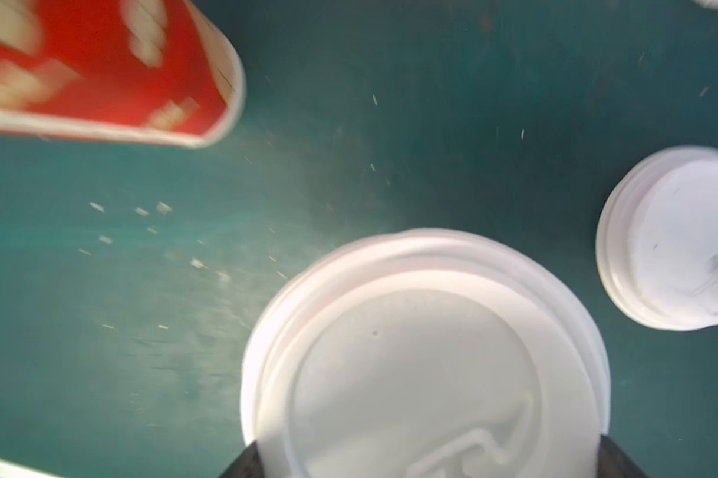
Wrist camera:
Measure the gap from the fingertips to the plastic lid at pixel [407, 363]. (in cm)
That's about 2.9 cm.

